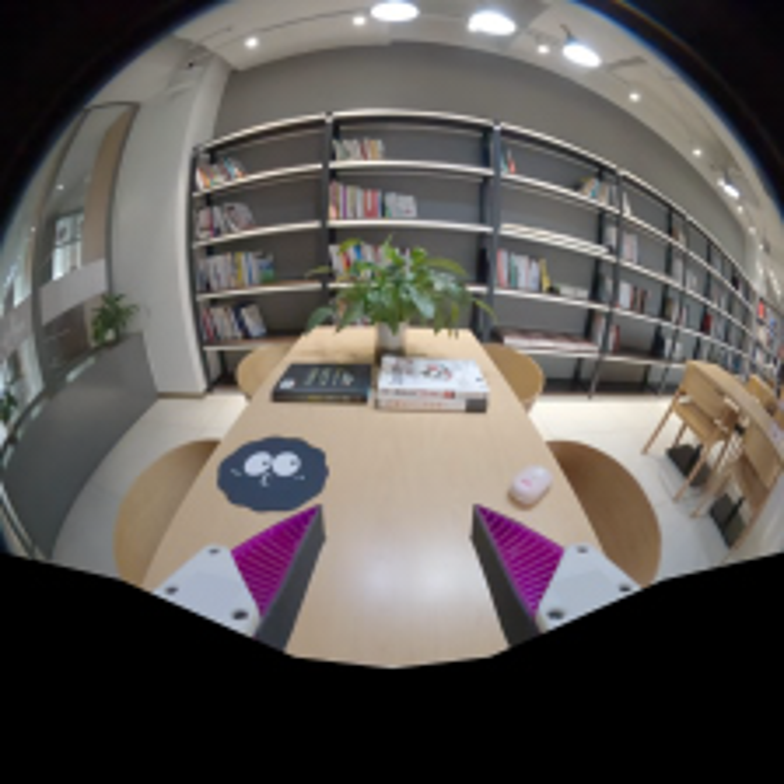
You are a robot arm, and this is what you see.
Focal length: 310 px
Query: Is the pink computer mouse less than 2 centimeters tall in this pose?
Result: No
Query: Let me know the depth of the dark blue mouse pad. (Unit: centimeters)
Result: 50.9 centimeters
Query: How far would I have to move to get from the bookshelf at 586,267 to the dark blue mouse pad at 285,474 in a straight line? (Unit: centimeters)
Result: 268.3 centimeters
